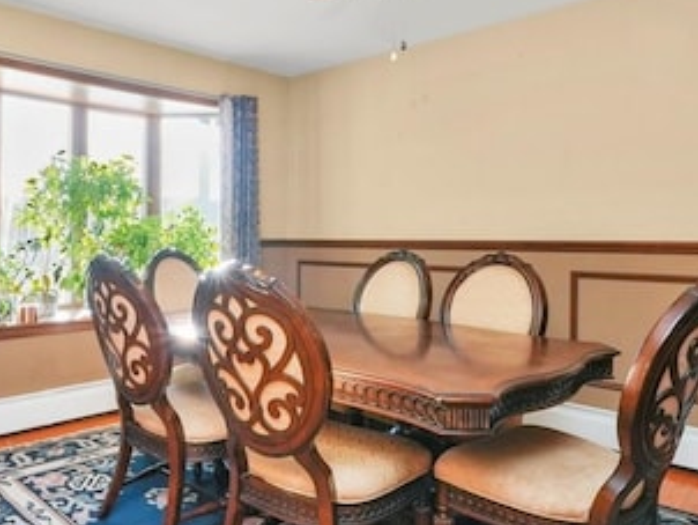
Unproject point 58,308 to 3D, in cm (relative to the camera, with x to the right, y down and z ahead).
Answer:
(-184, 28, 382)

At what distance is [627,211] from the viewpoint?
3.14 meters

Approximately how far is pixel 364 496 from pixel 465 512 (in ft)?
1.01

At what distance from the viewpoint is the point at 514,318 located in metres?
2.52

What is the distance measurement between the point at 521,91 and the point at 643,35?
2.27 ft

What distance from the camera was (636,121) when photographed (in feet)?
10.1

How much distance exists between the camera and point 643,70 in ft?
10.0

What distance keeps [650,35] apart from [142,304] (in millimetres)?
2750

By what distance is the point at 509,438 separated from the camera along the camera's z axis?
189 cm

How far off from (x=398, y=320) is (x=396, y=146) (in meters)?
1.76

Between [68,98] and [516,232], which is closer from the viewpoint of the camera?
[516,232]

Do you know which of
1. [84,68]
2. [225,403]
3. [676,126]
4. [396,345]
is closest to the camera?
[225,403]

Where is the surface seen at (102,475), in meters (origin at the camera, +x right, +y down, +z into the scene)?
(-1.10, 0.94, 2.72)

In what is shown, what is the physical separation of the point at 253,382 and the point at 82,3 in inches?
105

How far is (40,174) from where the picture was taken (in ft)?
11.9

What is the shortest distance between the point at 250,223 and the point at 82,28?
65.4 inches

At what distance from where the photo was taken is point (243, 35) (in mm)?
3772

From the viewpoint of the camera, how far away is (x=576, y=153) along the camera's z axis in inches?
130

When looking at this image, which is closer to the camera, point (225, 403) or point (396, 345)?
point (225, 403)

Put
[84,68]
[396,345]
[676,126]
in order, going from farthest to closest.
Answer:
[84,68]
[676,126]
[396,345]

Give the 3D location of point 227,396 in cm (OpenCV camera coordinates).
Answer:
(-33, 36, 166)

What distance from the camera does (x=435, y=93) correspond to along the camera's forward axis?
12.8 feet

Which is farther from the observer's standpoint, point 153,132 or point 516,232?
point 153,132
